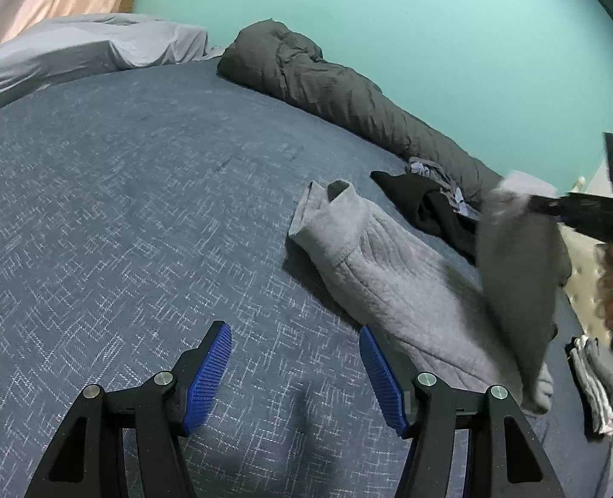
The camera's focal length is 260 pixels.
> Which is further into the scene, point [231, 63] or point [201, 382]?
That would be point [231, 63].
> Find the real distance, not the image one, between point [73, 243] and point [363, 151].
Best guess: 65.5cm.
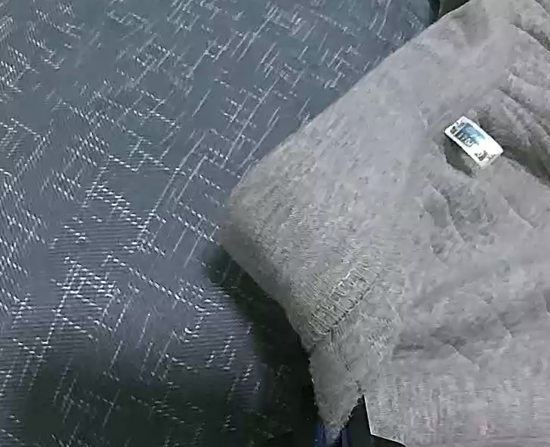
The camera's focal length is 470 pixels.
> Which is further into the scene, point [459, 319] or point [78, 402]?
That would be point [459, 319].
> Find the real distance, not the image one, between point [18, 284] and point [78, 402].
Best guess: 4.1cm.
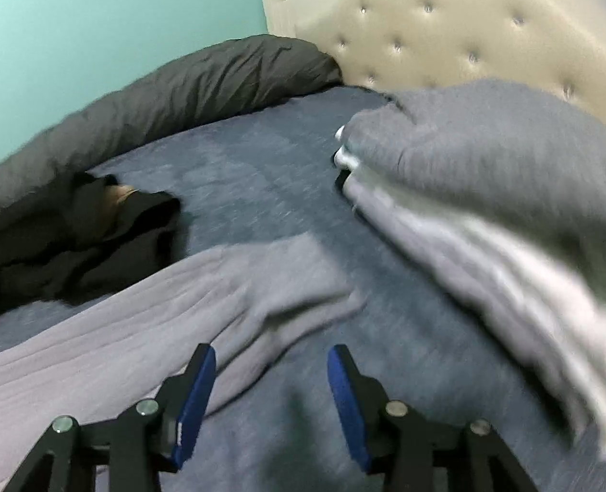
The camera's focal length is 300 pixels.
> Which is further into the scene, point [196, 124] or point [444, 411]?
That would be point [196, 124].
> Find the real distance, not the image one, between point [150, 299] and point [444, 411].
Best guess: 24.1cm.
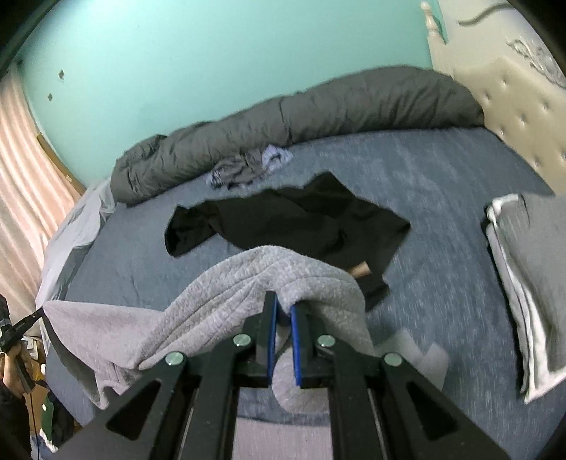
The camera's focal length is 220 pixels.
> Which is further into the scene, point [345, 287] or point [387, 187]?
That would be point [387, 187].
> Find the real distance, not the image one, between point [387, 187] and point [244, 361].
Best guess: 54.0cm.
